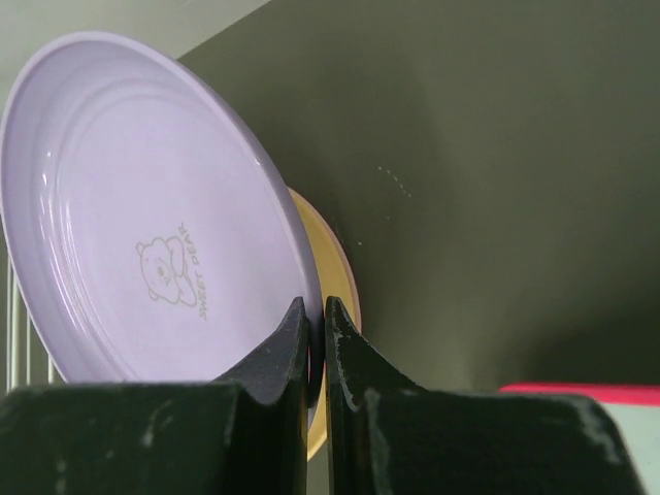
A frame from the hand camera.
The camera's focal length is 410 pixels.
quick check: the purple plate @ (134, 206) or the orange plate @ (335, 273) closer to cam?

The purple plate

How much distance separates the camera from the spot at (587, 316), in metres?

0.200 metres

Work out how far the spot at (540, 124) is from the camera's viewpoint. (in metres)

0.212 metres

depth check: the spot at (654, 309) vs the spot at (348, 170), which is farther

The spot at (348, 170)

If I drew a straight line from the spot at (540, 124) to the orange plate @ (335, 273), how long would it be, in metres?

0.135 metres

Please report the distance between the lens and the spot at (308, 15). (in metres)

0.271 metres

Checking: how far is the spot at (54, 143) from my camera right now, in metres?

0.188 metres

